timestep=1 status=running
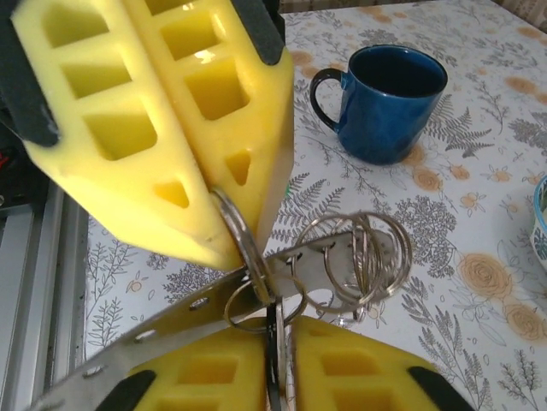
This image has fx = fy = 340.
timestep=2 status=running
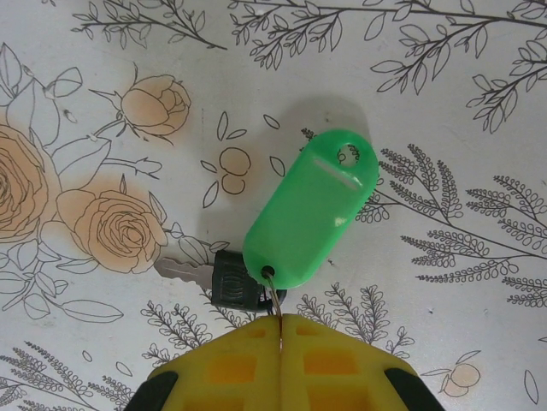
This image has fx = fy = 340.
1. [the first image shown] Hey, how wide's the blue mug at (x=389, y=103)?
About 10.6 centimetres across.
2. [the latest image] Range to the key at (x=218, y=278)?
I'd say 10.0 centimetres.
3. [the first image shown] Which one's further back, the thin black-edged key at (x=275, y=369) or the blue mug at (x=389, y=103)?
That would be the blue mug.
